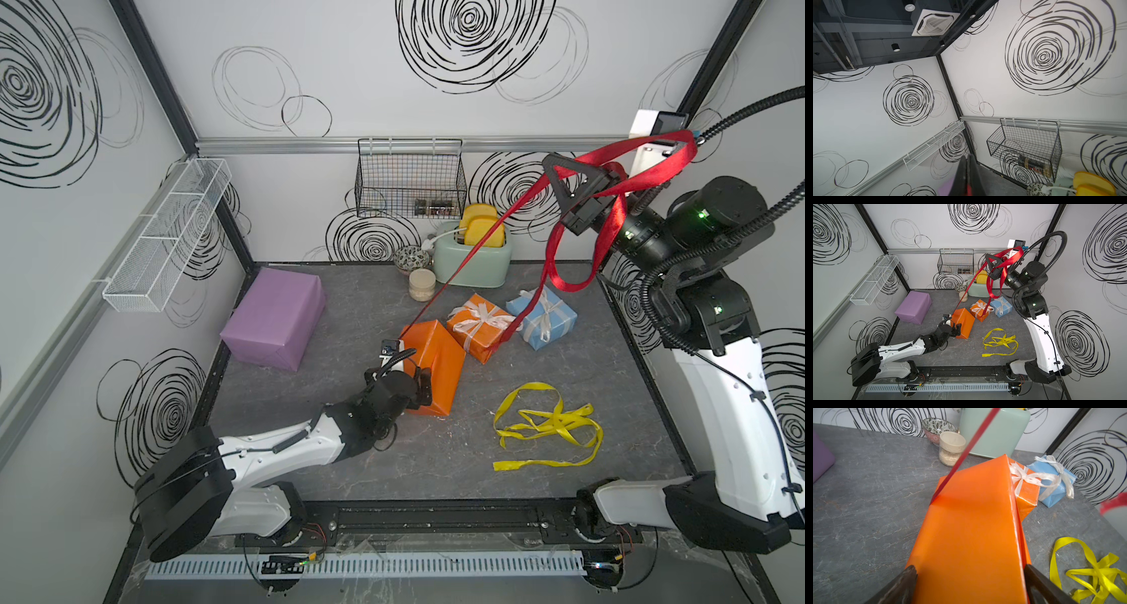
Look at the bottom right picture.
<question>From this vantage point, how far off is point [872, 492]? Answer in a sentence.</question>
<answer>Along the camera's viewing axis, point [872, 492] is 25.9 cm out.</answer>
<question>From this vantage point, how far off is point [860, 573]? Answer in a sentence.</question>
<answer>Along the camera's viewing axis, point [860, 573] is 17.9 cm out.</answer>
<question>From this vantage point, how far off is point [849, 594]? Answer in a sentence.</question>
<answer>Along the camera's viewing axis, point [849, 594] is 16.4 cm out.</answer>
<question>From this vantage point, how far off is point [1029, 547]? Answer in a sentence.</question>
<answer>Along the camera's viewing axis, point [1029, 547] is 27.9 cm out.</answer>
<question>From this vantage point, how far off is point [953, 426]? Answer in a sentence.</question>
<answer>Along the camera's viewing axis, point [953, 426] is 41.4 cm out.</answer>
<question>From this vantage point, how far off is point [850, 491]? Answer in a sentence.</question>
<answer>Along the camera's viewing axis, point [850, 491] is 24.8 cm out.</answer>
